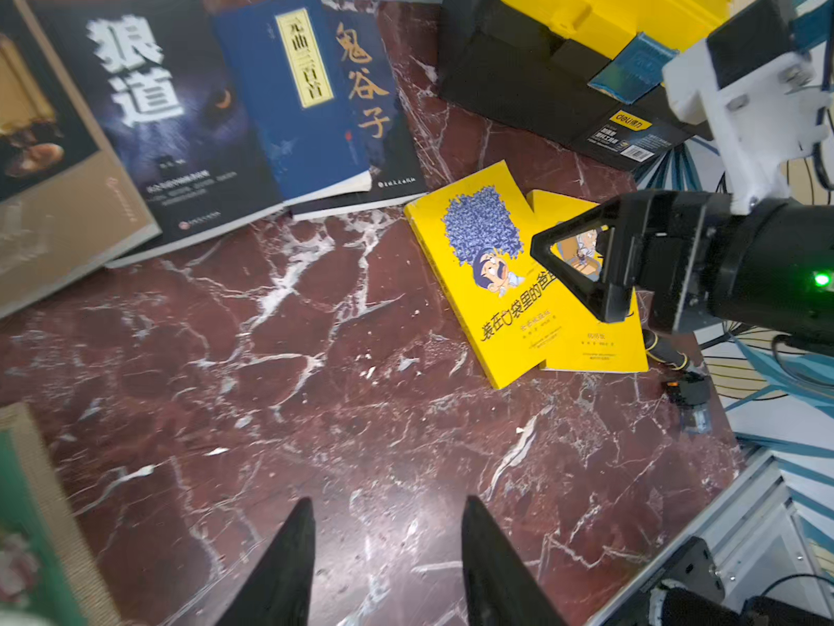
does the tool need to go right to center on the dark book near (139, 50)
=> No
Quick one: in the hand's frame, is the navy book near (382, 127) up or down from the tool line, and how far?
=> Up by 3.3 inches
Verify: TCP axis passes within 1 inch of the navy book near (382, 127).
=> No
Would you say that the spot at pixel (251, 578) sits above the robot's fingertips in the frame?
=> No
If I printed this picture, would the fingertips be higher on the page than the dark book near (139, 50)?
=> No
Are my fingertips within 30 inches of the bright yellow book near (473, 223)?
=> Yes
